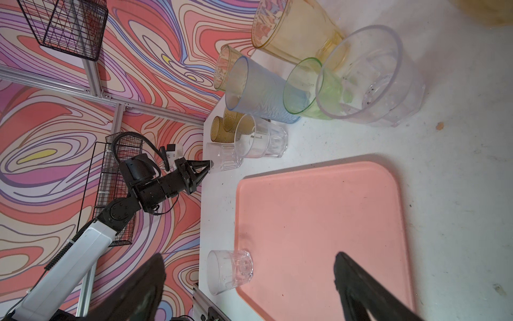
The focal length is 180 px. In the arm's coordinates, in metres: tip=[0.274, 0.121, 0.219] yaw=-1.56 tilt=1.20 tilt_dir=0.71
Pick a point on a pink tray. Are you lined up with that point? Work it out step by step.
Pink tray: at (319, 216)
Spot straight below the gripper: (402, 241)
Offset right in the image ≈ -0.104 m
Offset up in the image ≈ 0.027 m
Image right, in the arm's axes = (cos(yaw), sin(yaw)) = (cos(-1.56), sin(-1.56)) = (0.011, -1.000)
Image up, in the arm's axes = (-sin(yaw), cos(yaw)) = (1.000, 0.011)
Move = offset right × image right + offset up × image up = -0.104 × (0.011, -1.000) + 0.027 × (1.000, 0.011) = (0.026, 0.104) m
Goal = tip + move = (0.274, 0.121) + (0.026, 0.104) = (0.300, 0.225) m
Length of the move = √(0.026² + 0.104²) = 0.107 m
Lined up (within 0.02 m)? 0.107 ≥ 0.02, so no
